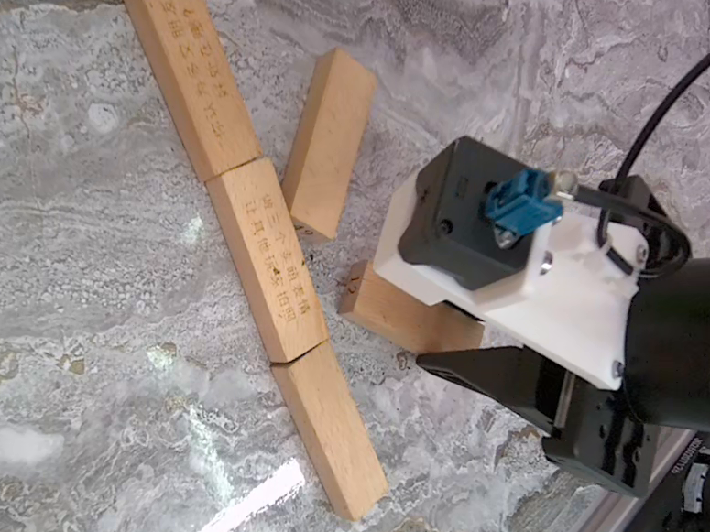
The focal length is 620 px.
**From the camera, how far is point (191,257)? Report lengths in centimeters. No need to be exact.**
Around 24 centimeters.

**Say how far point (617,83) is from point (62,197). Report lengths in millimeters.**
Around 378 millimeters.

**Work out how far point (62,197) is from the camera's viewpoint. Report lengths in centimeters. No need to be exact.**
Around 21 centimeters.

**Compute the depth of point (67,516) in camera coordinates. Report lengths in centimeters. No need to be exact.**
Around 20 centimeters.

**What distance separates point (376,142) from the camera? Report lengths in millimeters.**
Around 313 millimeters.

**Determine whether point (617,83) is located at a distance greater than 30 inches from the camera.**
No.

